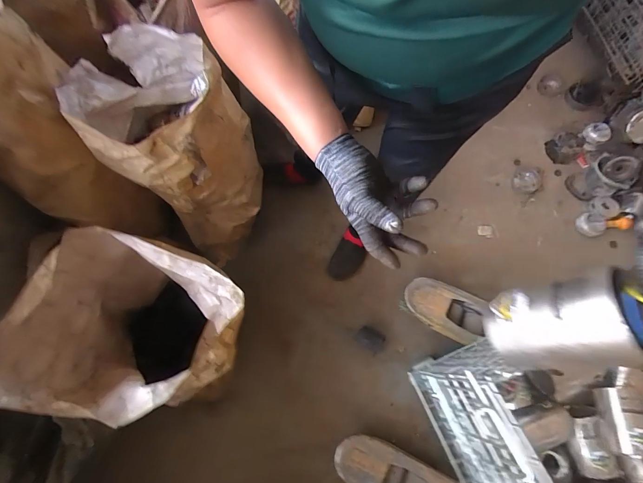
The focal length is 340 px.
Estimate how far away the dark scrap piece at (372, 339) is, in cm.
117.2
